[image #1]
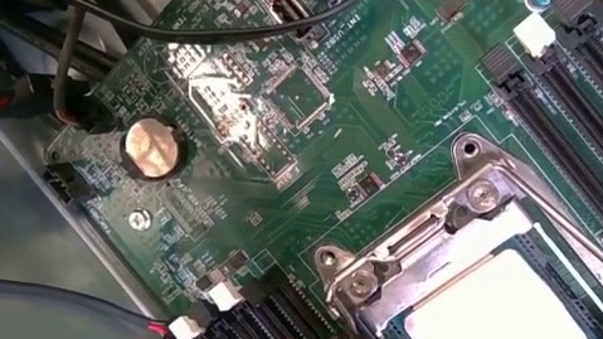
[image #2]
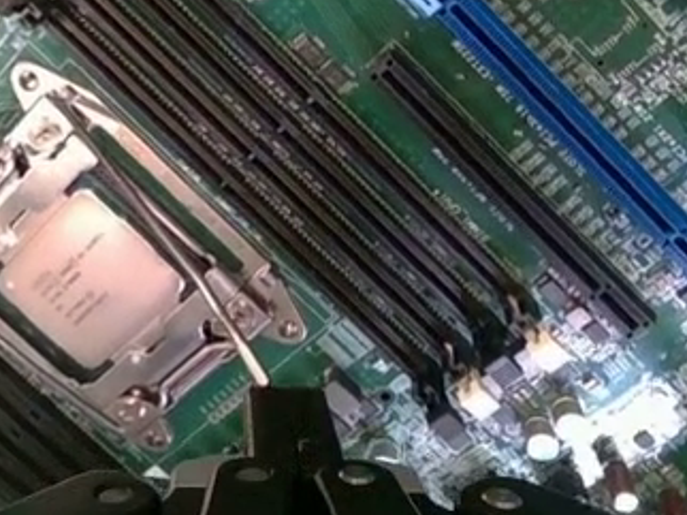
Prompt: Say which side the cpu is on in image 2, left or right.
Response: left

